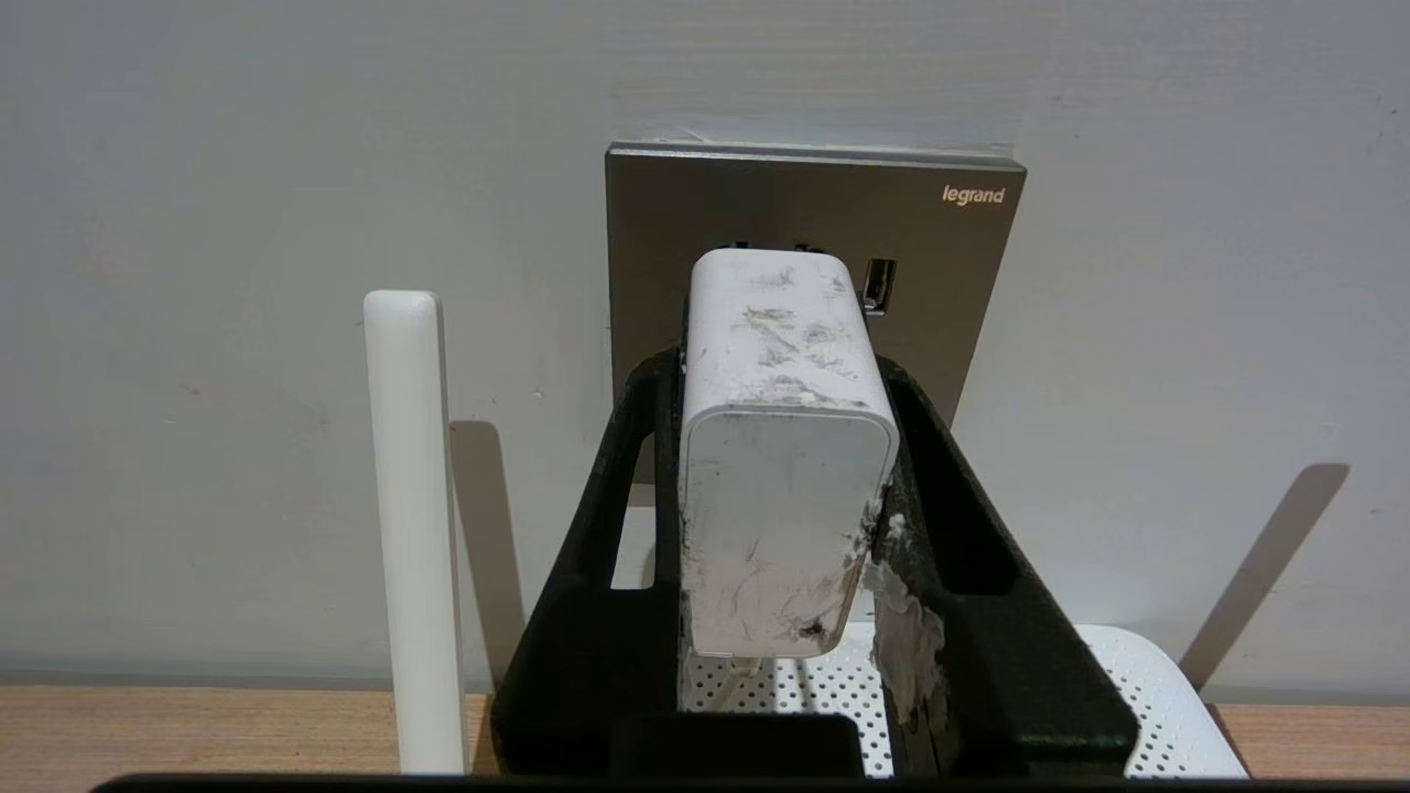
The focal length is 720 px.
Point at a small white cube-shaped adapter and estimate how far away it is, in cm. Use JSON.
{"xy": [790, 438], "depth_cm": 9.7}
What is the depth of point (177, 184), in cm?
15.6
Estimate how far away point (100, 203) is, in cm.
15.8
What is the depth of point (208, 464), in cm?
19.5
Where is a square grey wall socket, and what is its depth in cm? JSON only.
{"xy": [903, 210], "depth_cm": 15.4}
